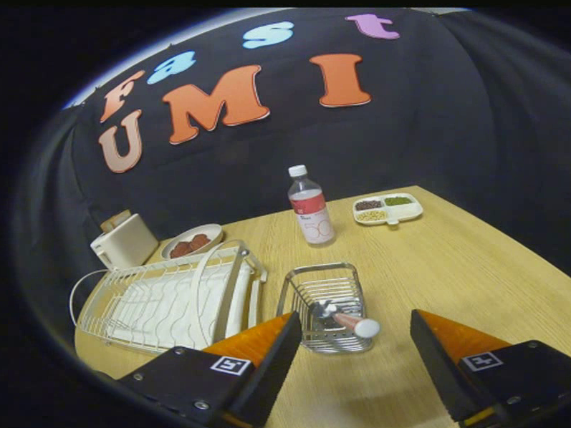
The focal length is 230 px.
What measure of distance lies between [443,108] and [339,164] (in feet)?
1.30

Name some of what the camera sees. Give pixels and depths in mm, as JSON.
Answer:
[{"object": "divided tray", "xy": [387, 209], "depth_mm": 496}, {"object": "bottle", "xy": [310, 209], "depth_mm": 404}, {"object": "table", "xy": [455, 270], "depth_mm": 267}, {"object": "plate", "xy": [210, 232], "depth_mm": 652}, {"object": "rack", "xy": [168, 302], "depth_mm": 382}, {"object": "basket", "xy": [329, 305], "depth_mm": 278}]

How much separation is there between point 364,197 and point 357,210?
132mm

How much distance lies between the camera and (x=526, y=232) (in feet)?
1.59

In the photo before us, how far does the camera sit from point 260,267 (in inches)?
16.12

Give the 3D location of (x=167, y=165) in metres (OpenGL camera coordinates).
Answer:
(-0.414, 0.193, -0.719)

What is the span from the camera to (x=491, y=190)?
603 mm

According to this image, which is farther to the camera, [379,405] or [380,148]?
[380,148]

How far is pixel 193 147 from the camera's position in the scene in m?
0.69

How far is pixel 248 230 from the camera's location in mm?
631

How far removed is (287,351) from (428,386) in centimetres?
16.5

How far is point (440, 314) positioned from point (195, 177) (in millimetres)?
761

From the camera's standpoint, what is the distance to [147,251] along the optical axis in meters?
0.65

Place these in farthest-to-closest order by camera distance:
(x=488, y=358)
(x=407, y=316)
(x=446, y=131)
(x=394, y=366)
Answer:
(x=446, y=131) → (x=407, y=316) → (x=394, y=366) → (x=488, y=358)

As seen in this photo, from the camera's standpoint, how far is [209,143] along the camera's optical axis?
0.68 m

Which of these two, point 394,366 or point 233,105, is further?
point 233,105

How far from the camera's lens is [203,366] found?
2.85 inches

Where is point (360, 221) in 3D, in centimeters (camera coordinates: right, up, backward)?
(15.8, -1.7, -48.2)
